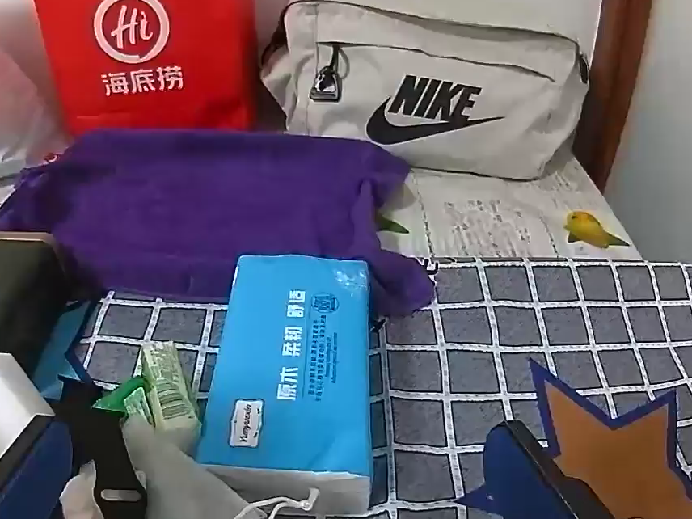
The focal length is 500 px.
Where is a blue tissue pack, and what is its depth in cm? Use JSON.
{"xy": [286, 421], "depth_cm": 24.2}
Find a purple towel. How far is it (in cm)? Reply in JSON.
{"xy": [155, 213], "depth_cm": 46.7}
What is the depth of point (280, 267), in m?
0.32
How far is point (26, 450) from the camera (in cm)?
8.6
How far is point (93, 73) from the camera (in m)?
0.50
